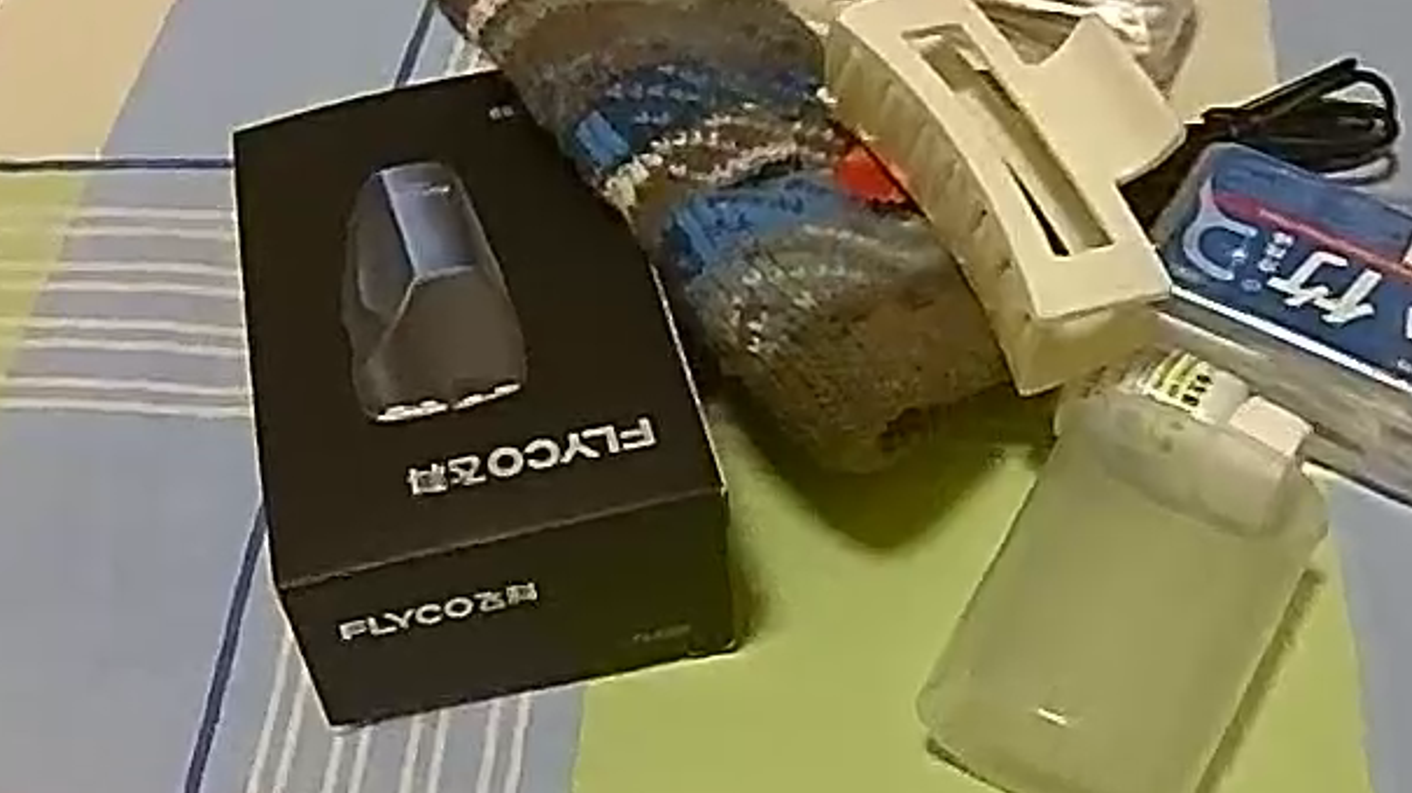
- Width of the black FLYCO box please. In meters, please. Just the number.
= 0.079
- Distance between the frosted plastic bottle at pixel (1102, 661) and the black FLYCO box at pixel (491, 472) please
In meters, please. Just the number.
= 0.116
